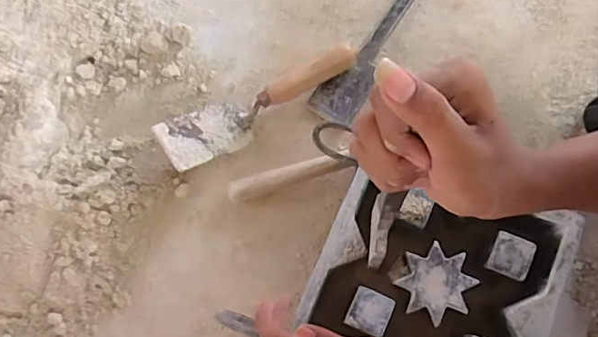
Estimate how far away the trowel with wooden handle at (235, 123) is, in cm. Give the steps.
Edges: (159, 145), (355, 60)
Real size ~ 27.4 cm
Size in the image = sqrt((355 - 159)**2 + (145 - 60)**2) = 214 px
Focal length ~ 510 px
Distance = focal length * real size / size in the image = 510 * 27.4 / 214 = 65.3 cm
